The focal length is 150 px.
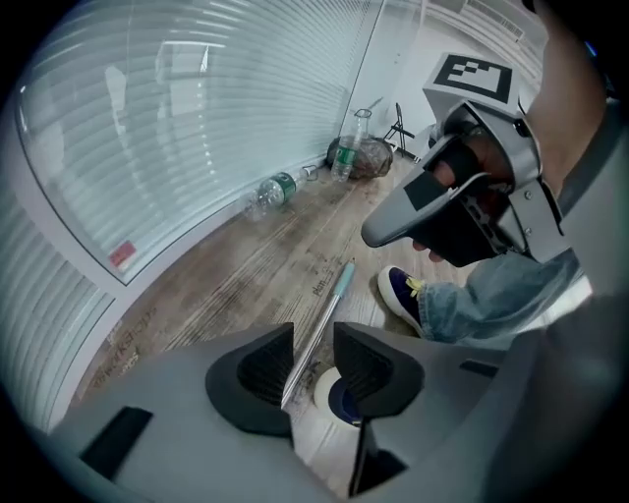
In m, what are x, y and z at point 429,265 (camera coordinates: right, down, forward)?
(0.389, 0.051, 0.433)

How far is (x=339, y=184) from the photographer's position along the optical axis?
640 mm

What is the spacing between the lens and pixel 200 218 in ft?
0.946

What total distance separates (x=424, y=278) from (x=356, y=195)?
0.424m

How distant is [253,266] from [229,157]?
26.2 centimetres

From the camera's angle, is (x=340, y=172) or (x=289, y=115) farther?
(x=340, y=172)

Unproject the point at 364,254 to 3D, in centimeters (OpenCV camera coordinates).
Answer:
(13.0, 1.1, 38.9)

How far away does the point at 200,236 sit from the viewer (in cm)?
29.5

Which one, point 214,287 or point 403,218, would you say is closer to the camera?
point 403,218

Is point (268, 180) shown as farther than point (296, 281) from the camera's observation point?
Yes

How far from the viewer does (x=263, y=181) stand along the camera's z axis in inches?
14.42

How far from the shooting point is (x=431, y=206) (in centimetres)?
7.7

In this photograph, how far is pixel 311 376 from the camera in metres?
0.192

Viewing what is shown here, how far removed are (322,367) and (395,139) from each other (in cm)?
332.2

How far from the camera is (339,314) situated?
0.271 meters

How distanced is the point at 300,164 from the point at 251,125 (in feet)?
0.977

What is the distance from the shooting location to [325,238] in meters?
0.395

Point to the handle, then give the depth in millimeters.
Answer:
(329,307), 271 millimeters
